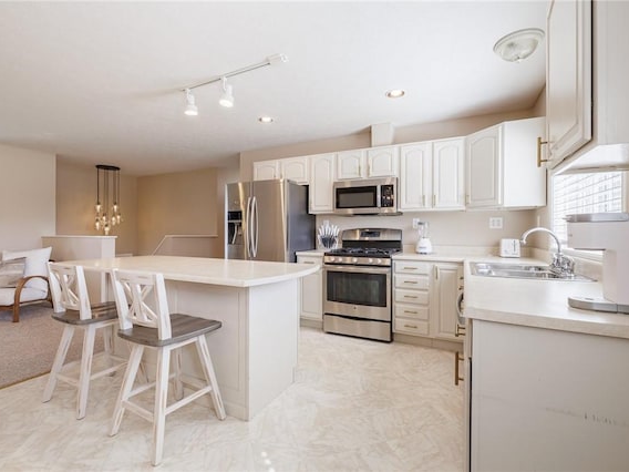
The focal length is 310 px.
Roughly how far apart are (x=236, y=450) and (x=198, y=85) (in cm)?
277

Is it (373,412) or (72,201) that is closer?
(373,412)

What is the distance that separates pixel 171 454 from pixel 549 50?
8.48 feet

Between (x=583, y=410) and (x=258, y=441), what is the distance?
146 cm

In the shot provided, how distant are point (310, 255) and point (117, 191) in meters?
5.98

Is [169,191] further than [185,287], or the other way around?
[169,191]

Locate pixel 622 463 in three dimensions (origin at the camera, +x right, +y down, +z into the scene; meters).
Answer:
(0.84, 0.62, 0.86)

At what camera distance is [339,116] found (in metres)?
3.49

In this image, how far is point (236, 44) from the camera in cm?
217

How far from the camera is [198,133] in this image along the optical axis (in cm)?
423

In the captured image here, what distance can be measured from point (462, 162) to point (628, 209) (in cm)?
181

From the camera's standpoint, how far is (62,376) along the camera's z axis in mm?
2055

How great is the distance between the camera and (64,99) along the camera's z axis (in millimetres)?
3097

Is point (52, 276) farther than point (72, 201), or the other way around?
point (72, 201)

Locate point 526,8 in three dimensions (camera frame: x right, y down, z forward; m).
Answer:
(1.21, -1.30, 1.79)

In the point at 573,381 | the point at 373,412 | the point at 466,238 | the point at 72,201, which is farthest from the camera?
the point at 72,201

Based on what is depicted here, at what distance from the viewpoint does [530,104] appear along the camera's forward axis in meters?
3.11

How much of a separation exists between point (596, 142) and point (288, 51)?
1.98m

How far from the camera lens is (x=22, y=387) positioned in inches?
88.4

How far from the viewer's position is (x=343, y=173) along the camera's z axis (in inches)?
150

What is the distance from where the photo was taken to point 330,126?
383 cm

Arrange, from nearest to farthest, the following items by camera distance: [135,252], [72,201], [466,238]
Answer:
[466,238]
[72,201]
[135,252]

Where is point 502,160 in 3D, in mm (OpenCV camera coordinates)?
(1668, -675, 2783)
